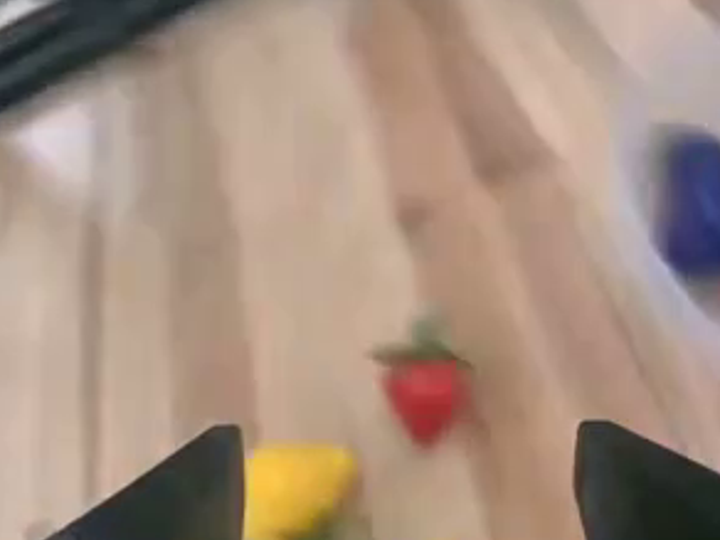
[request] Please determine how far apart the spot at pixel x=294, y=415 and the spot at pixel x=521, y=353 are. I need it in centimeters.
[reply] 10.6 cm
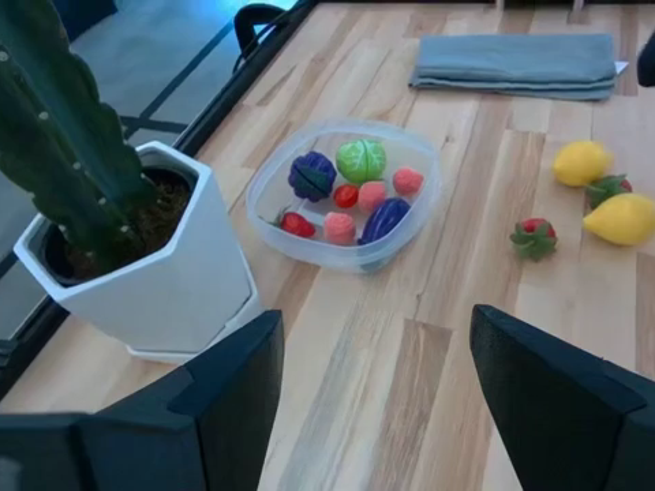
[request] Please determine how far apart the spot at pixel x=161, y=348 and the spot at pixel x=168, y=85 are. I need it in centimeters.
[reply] 238.9 cm
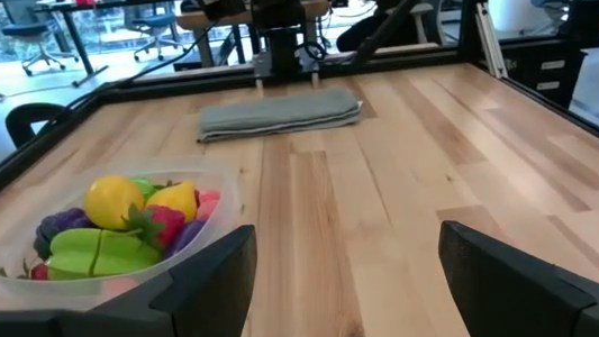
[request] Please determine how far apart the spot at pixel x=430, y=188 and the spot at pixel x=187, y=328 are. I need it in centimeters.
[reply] 33.8 cm
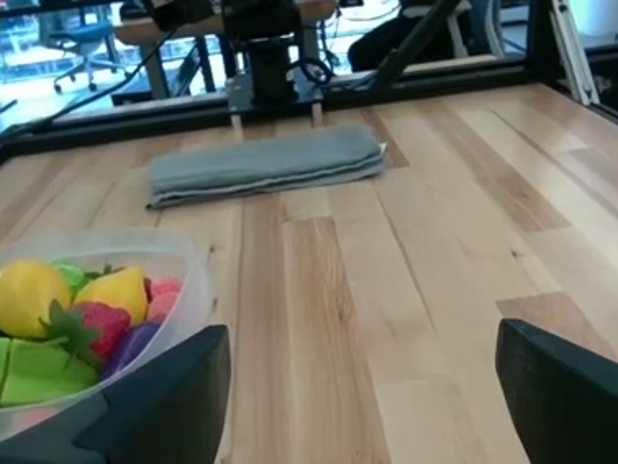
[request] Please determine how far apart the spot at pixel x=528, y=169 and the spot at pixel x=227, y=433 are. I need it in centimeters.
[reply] 37.0 cm
